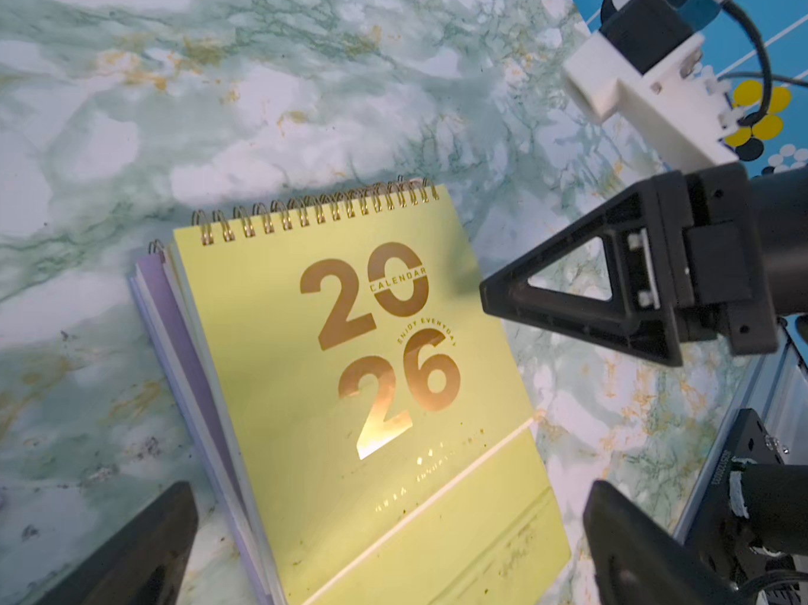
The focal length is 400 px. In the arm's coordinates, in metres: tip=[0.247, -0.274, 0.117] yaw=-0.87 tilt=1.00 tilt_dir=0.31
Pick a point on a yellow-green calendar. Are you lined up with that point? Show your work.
Yellow-green calendar: pixel (409, 546)
Spot straight below the gripper: (290, 489)
Gap right in the image ≈ 0.056 m
Gap up in the image ≈ -0.022 m
Image right, in the arm's axes = (cos(yaw), sin(yaw)) = (cos(-0.87), sin(-0.87)) = (0.645, -0.764)
Image up, in the arm's axes = (-sin(yaw), cos(yaw)) = (0.764, 0.645)
Move = gap right * image right + gap up * image up = 0.056 * (0.645, -0.764) + (-0.022) * (0.764, 0.645) = (0.019, -0.057) m
Goal = tip + move = (0.247, -0.274) + (0.019, -0.057) = (0.266, -0.331) m
Length of the move = sqrt(0.019^2 + (-0.057)^2) = 0.060 m
Lined up (within 0.02 m)? 0.060 >= 0.02, so no
